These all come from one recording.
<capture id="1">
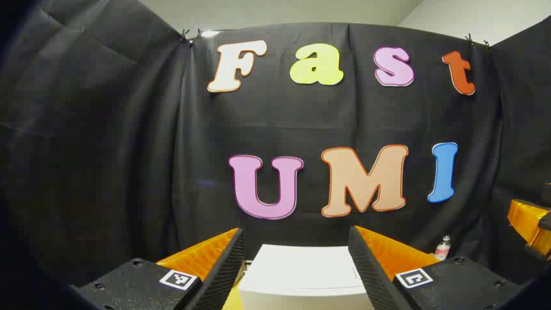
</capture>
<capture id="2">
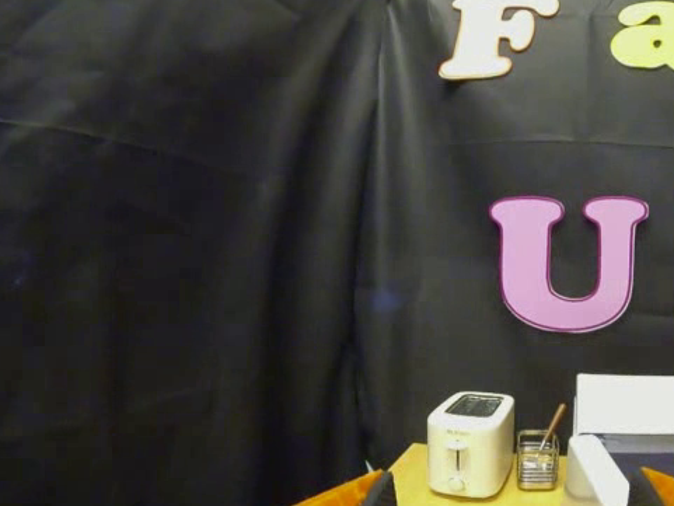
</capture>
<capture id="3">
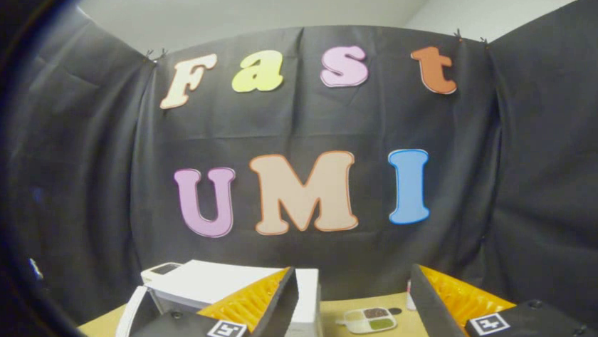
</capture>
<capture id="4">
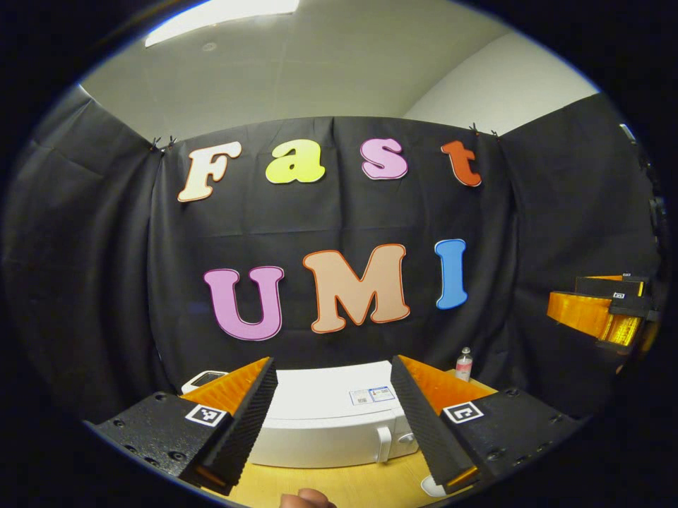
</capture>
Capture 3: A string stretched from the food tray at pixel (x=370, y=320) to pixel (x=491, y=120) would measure 106 cm.
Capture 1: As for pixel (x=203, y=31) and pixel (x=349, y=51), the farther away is pixel (x=203, y=31).
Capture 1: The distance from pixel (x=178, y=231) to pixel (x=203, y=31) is 117 cm.
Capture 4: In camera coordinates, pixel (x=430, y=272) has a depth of 74 cm.
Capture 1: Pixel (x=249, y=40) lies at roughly 86 cm from the camera.
